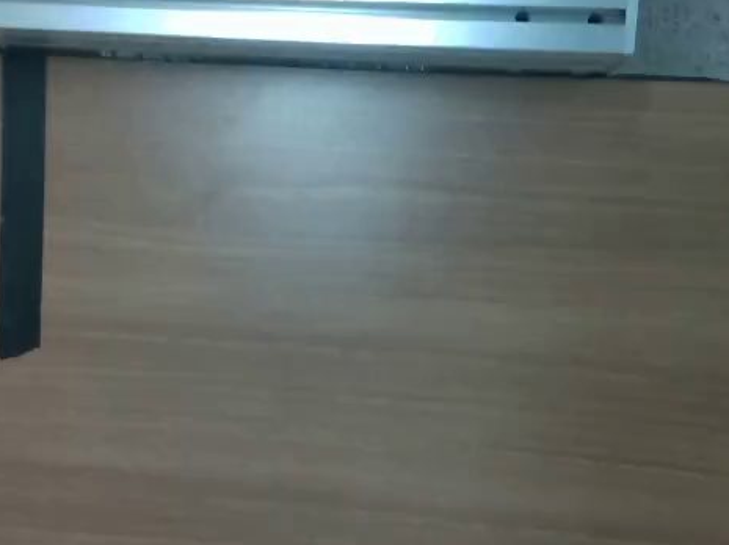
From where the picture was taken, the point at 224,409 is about 0.49m away.
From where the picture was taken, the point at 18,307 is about 0.50m away.
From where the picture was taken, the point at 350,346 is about 0.48m away.
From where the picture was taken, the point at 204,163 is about 0.48m away.
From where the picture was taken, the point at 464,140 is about 0.47m away.
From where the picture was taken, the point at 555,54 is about 0.41m away.
